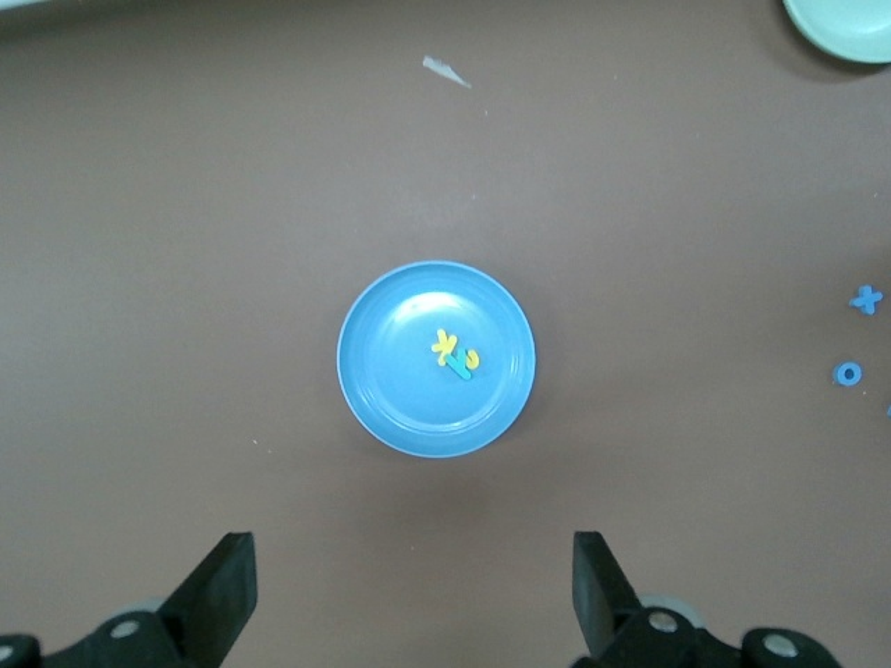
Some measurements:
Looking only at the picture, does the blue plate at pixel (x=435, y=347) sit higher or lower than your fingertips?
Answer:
higher
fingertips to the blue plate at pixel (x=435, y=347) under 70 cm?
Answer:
yes
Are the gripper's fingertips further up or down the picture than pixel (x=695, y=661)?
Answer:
up
